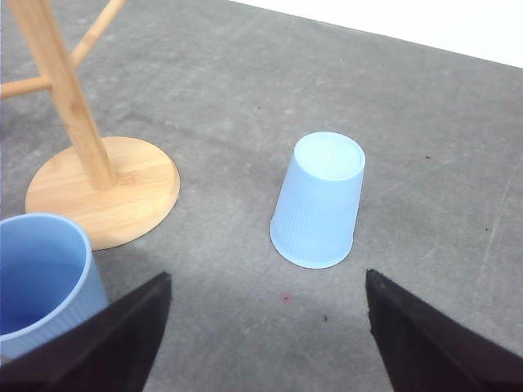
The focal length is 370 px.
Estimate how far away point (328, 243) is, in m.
0.33
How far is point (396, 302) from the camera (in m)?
0.10
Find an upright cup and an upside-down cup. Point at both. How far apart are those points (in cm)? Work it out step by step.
Upright cup: pixel (41, 278), depth ≈ 27.2 cm
Upside-down cup: pixel (319, 205), depth ≈ 29.4 cm
Offset in the image plane ≈ 21.3 cm
Depth offset = 29.4 - 27.2 = 2.2 cm
Distance = sqrt(offset in the image plane^2 + depth offset^2) = sqrt(21.3^2 + 2.2^2) = 21.4 cm
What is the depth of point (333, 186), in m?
0.28
